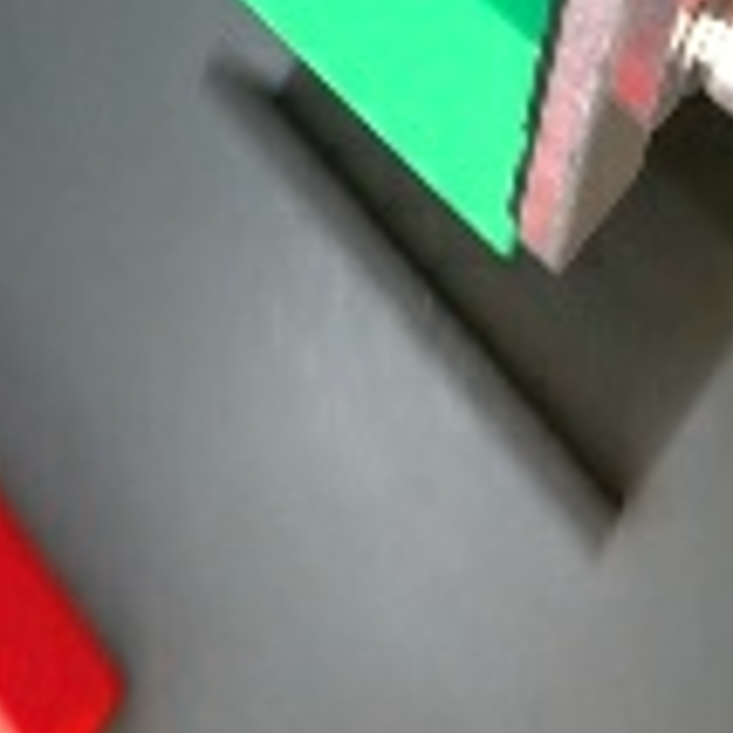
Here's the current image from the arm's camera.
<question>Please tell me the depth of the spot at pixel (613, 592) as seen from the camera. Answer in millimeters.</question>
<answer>275 mm.</answer>
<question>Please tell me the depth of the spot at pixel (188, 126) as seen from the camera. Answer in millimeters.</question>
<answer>303 mm.</answer>
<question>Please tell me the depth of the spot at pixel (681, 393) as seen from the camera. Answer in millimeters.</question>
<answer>269 mm.</answer>
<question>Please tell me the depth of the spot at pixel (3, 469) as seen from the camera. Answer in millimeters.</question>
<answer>321 mm.</answer>
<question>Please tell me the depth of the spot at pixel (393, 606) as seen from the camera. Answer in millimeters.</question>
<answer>290 mm.</answer>
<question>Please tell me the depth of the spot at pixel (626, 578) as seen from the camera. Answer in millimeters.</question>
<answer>274 mm.</answer>
